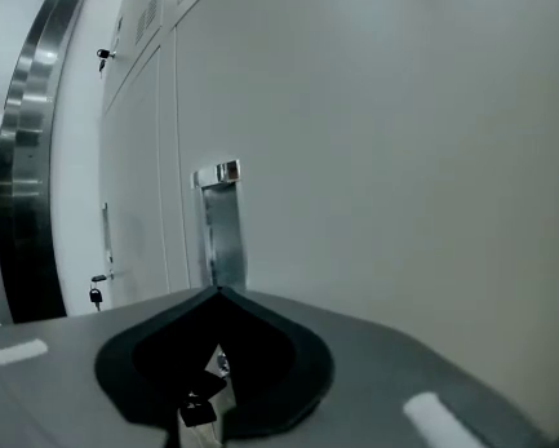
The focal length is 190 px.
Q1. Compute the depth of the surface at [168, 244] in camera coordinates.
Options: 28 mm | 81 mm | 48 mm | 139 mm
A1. 139 mm

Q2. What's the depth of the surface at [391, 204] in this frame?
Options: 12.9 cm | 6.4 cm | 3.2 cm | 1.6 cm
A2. 6.4 cm

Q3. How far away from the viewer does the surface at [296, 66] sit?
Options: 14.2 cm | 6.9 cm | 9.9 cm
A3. 6.9 cm

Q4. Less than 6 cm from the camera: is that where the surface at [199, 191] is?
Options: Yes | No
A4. No

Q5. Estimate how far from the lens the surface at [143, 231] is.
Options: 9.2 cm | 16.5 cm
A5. 16.5 cm

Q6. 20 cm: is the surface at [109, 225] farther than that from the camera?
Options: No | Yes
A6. Yes

